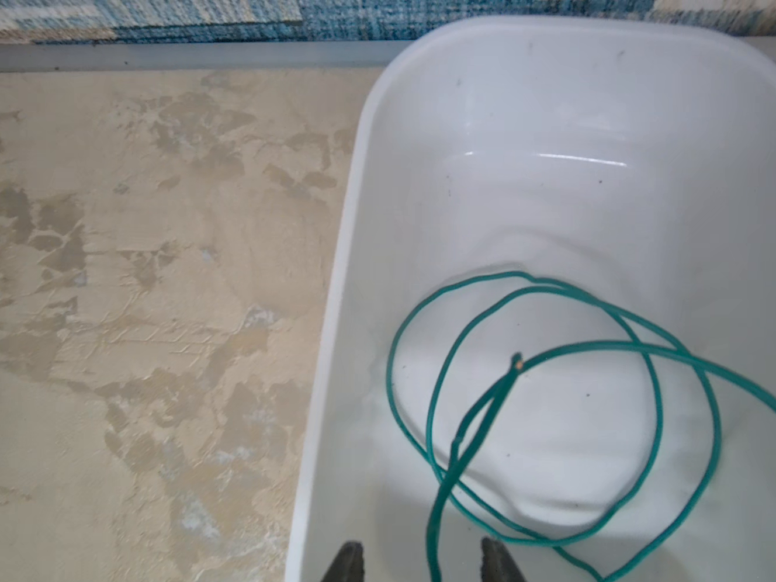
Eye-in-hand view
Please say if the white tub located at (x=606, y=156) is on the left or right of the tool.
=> Right
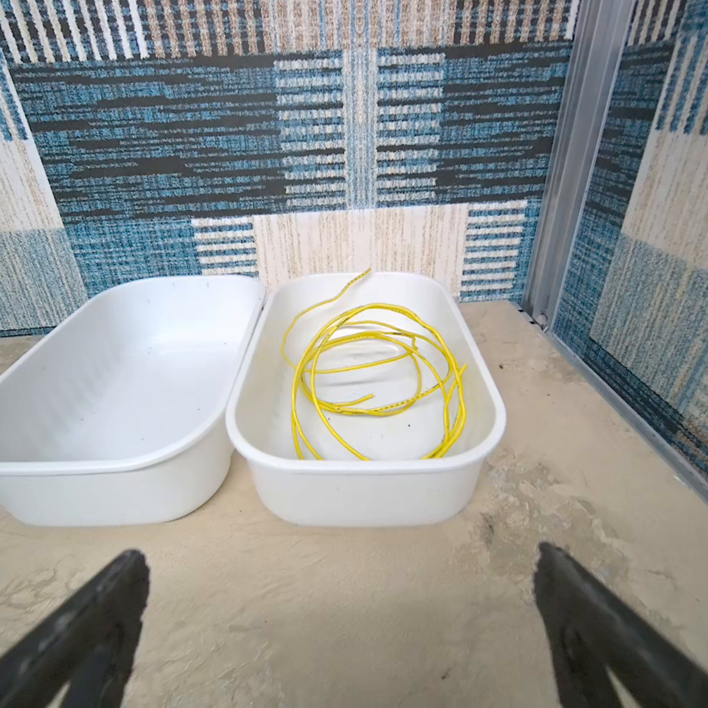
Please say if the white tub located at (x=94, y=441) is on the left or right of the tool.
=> Left
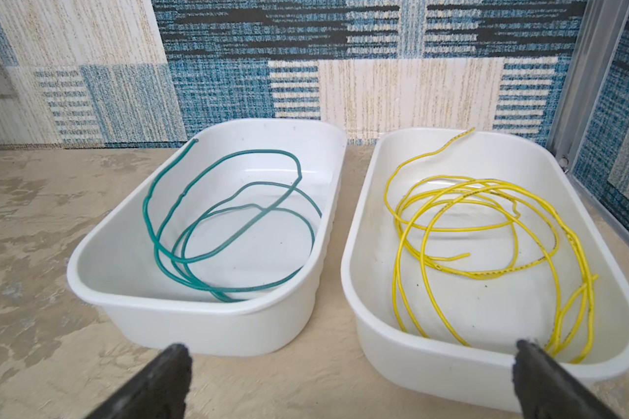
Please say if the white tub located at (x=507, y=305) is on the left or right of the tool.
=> Right
